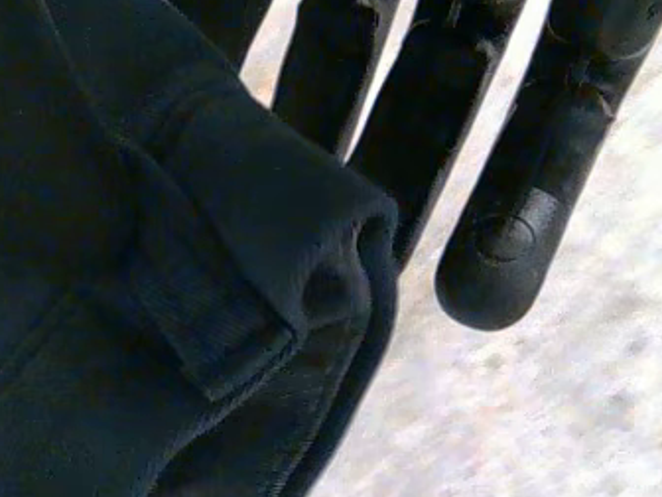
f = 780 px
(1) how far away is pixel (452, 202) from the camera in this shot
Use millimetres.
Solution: About 736 mm
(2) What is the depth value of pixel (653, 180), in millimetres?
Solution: About 691 mm
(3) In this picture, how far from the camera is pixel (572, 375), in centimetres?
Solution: About 67.3 cm
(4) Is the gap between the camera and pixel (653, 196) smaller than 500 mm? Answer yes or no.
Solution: No
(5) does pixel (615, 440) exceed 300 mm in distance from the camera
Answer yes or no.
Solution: Yes
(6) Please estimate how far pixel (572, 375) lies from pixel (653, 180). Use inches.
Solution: About 7.0 in
